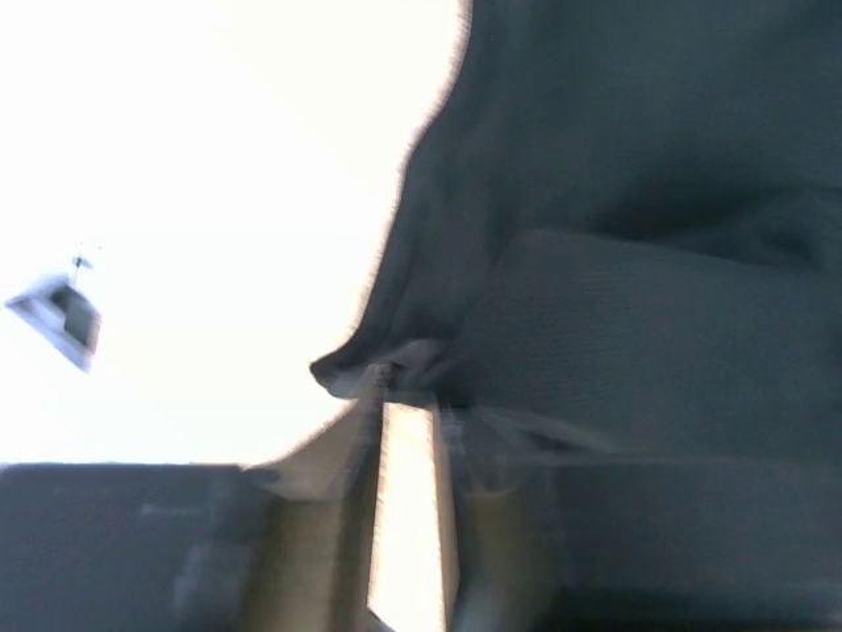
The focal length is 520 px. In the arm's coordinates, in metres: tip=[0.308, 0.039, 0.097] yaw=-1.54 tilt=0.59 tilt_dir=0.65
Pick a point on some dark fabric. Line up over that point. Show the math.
Dark fabric: at (612, 260)
Where the gripper would land: (481, 292)
Offset right in the picture ≈ 0.050 m
Offset up in the picture ≈ 0.030 m
Picture right, in the arm's axes = (cos(yaw), sin(yaw)) = (cos(-1.54), sin(-1.54)) = (0.031, -1.000)
Picture up, in the arm's axes = (-sin(yaw), cos(yaw)) = (1.000, 0.031)
Move = offset right * picture right + offset up * picture up = 0.050 * (0.031, -1.000) + 0.030 * (1.000, 0.031) = (0.032, -0.049) m
Target = tip + move = (0.308, 0.039) + (0.032, -0.049) = (0.340, -0.010) m
Distance to move = sqrt(0.032^2 + (-0.049)^2) = 0.059 m
Lined up before moving (within 0.02 m)? 0.059 >= 0.02, so no
